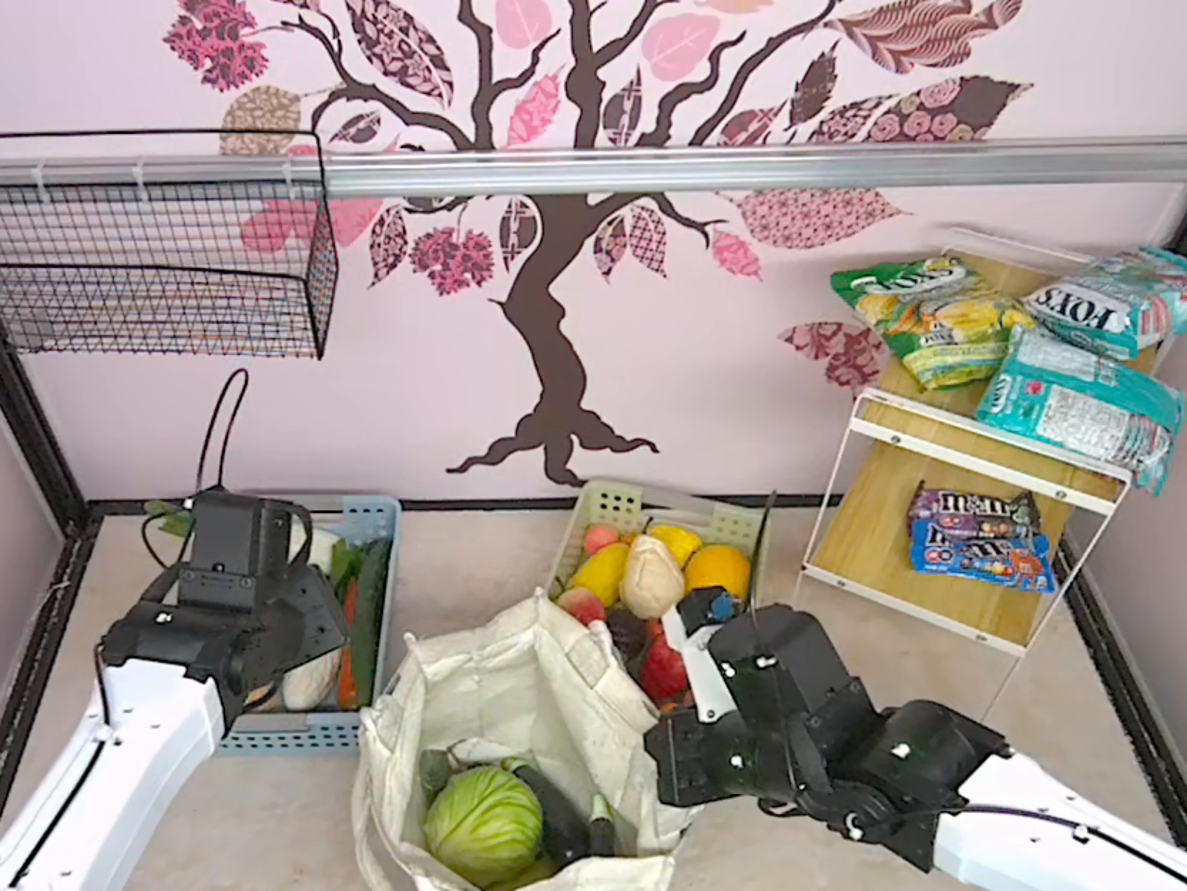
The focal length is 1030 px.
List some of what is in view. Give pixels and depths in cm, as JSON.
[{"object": "green plastic fruit basket", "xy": [708, 516], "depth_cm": 112.8}, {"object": "white wooden shelf rack", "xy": [932, 506], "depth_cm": 98.3}, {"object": "beige pear", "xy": [651, 579], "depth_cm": 104.9}, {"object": "yellow banana", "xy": [600, 575], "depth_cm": 109.6}]
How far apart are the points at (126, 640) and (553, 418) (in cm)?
70.9
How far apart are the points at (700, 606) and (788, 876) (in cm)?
35.8
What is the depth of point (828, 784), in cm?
57.9
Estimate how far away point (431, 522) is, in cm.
123.3
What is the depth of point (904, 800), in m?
0.546
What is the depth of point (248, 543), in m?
0.640
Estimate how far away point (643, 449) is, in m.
1.232
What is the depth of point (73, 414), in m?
1.301
